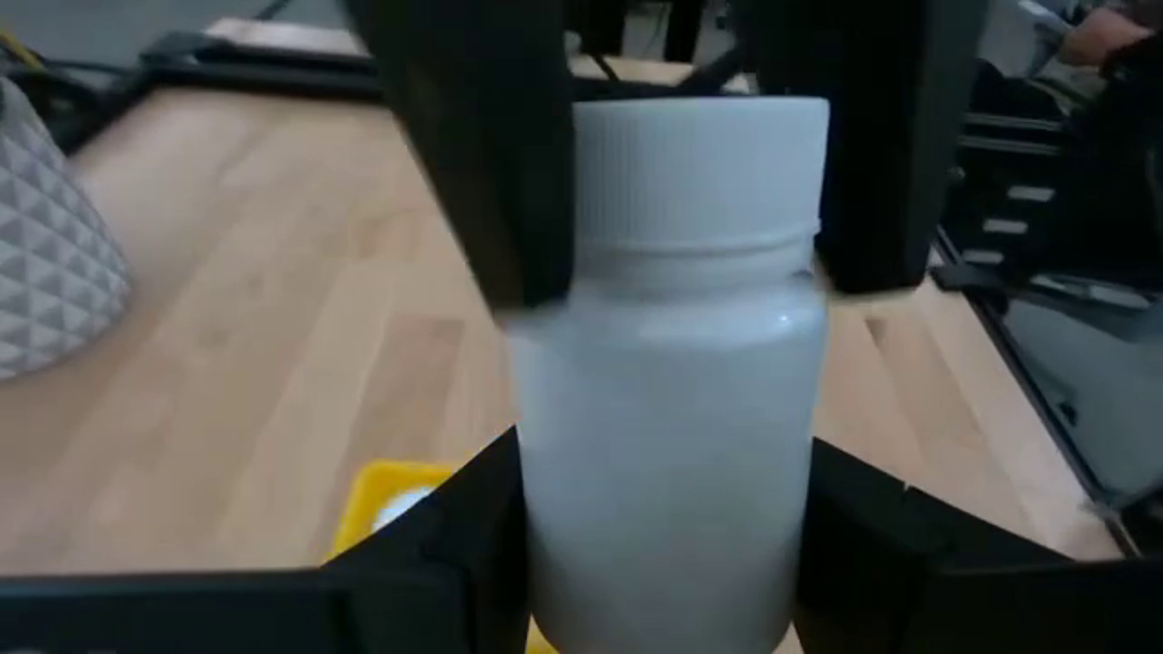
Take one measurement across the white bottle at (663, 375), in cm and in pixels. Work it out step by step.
Real size ≈ 3.5 cm
Opposite edges: (514, 374), (816, 377)
Size in pixels = √((816 - 514)² + (377 - 374)²) = 302 px
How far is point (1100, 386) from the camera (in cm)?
144.4
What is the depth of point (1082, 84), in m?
1.223
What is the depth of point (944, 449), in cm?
34.9
